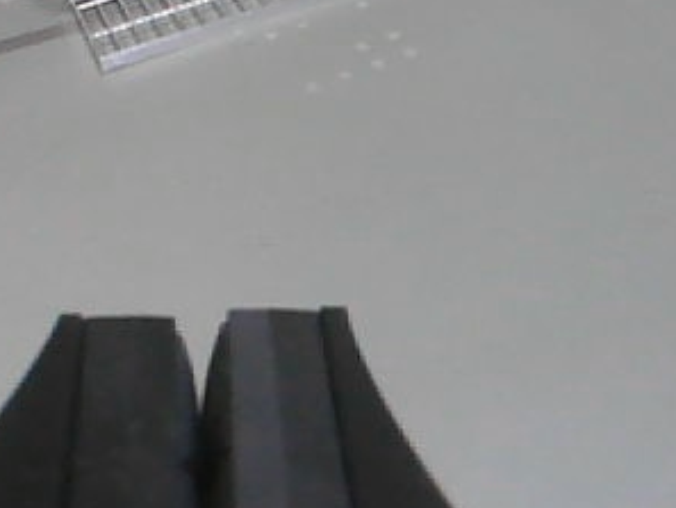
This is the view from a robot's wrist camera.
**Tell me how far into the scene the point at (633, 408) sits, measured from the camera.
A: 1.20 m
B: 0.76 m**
A

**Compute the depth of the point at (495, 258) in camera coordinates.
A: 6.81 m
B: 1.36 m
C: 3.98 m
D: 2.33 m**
B

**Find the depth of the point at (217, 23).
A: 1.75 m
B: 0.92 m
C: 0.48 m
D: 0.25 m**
A

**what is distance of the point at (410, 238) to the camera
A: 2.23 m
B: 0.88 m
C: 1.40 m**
C

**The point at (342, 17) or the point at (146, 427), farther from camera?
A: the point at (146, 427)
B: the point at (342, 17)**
B

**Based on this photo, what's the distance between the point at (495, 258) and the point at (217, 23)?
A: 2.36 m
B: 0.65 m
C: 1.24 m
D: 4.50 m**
B

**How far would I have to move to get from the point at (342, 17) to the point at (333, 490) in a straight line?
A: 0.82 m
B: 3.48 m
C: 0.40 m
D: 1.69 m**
D

